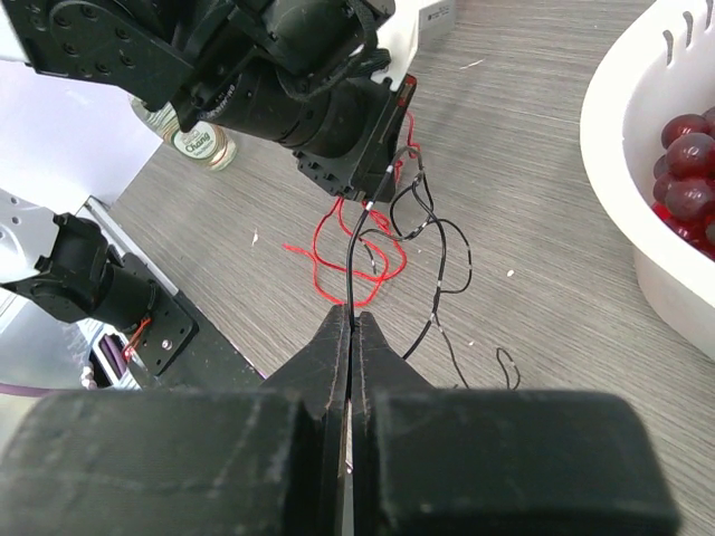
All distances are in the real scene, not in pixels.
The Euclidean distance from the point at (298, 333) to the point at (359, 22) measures 27.0 cm.
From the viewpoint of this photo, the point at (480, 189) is 37.6 cm away.
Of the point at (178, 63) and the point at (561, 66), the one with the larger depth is the point at (561, 66).
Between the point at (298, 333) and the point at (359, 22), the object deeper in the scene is the point at (298, 333).
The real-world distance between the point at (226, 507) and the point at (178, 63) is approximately 21.9 cm.
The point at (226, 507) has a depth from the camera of 2.9 cm.
